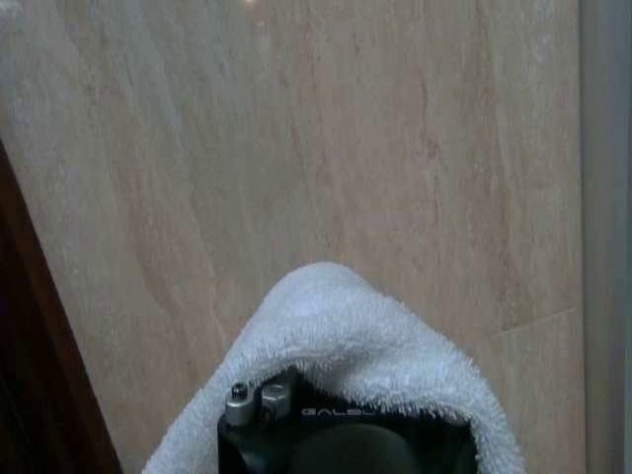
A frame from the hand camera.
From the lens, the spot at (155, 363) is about 40 cm away.
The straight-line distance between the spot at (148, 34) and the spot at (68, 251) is 21 cm.
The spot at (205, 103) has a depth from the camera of 35 cm.
